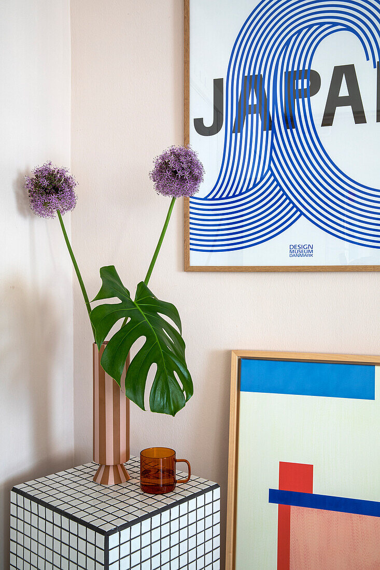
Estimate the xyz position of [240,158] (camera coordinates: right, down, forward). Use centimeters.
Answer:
(14, -34, 132)

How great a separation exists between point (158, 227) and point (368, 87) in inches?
25.9

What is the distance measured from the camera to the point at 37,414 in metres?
1.37

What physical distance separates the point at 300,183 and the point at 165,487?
81 centimetres

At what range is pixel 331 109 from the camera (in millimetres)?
1226

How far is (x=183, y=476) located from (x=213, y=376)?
28cm

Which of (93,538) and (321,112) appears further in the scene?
(321,112)

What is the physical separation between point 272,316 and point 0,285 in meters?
0.71

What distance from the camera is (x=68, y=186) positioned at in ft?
4.17

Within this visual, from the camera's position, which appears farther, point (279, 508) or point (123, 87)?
point (123, 87)

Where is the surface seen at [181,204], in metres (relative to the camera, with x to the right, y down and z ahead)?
(-0.03, -0.23, 1.39)

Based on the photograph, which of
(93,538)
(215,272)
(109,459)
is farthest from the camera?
(215,272)

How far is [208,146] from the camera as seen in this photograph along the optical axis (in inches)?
53.2

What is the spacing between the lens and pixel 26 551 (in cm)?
115

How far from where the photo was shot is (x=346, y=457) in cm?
117

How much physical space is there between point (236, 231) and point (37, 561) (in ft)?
3.09

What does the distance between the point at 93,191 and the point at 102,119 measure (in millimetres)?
222

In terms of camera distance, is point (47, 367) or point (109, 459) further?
point (47, 367)

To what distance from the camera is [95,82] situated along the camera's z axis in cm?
150

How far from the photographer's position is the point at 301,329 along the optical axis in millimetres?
1274

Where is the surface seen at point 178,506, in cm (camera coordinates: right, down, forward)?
(-3, 49, 108)

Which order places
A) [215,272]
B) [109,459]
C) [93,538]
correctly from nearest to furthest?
[93,538]
[109,459]
[215,272]

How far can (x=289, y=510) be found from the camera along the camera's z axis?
1.20m
